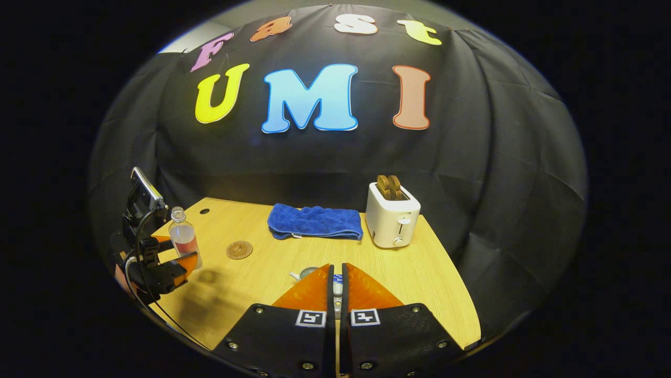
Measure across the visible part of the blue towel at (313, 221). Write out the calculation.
Real size: about 33.1 cm
Opposite edges: (267, 221), (360, 222)
Size in pixels = sqrt((360 - 267)^2 + (222 - 221)^2) = 93 px
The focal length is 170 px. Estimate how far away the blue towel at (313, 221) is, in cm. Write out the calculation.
Distance = focal length * real size / size in pixels = 170 * 33.1 / 93 = 60.5 cm
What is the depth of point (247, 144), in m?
0.596
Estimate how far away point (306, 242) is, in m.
0.513
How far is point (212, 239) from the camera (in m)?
0.459
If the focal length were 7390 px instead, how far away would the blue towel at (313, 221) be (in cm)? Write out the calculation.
Distance = focal length * real size / size in pixels = 7390 * 33.1 / 93 = 2630.2 cm
